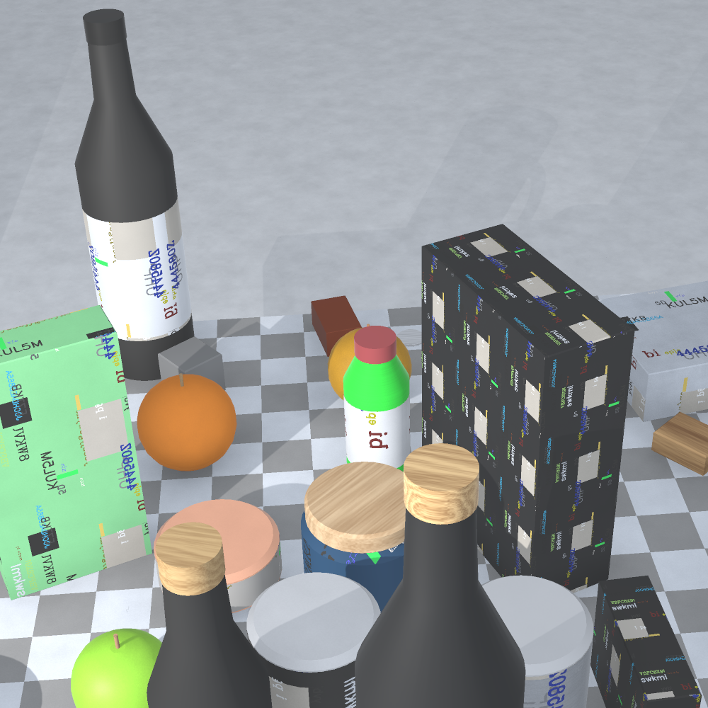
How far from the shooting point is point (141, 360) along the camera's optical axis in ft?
3.563

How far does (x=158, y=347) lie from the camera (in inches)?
42.60

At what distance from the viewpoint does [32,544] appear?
2.860ft

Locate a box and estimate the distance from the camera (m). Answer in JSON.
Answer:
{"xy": [638, 650], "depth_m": 0.737}

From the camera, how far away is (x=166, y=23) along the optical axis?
381.3 cm

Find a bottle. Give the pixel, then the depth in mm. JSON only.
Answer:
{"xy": [131, 208], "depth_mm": 1007}

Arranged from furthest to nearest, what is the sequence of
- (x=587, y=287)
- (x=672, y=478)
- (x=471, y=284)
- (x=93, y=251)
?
(x=587, y=287) > (x=93, y=251) > (x=672, y=478) > (x=471, y=284)

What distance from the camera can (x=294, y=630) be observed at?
70.8cm

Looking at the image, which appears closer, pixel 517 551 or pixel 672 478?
pixel 517 551

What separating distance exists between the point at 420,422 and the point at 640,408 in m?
0.173

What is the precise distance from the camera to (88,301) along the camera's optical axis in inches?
100.41

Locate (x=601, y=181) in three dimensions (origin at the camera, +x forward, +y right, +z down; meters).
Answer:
(2.900, 0.547, -0.381)

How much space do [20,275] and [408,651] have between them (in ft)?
7.282

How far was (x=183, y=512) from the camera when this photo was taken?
2.967 feet

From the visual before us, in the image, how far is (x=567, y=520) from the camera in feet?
2.739

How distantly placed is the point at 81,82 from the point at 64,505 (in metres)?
2.773

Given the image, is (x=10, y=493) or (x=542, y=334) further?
(x=10, y=493)

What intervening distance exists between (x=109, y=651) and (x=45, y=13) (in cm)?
344.6

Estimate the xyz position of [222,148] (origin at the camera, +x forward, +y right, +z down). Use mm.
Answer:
(3102, -311, -487)
